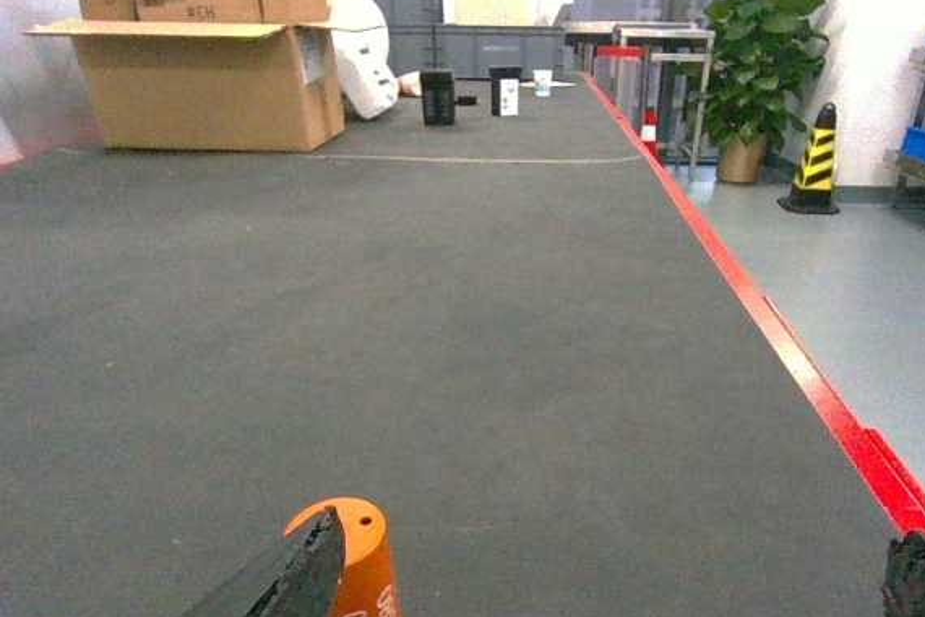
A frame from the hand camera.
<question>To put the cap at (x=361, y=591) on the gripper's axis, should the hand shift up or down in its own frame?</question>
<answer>It's down in the gripper's frame.</answer>
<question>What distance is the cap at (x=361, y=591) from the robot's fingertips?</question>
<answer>Around 0.210 meters to the cap at (x=361, y=591).</answer>
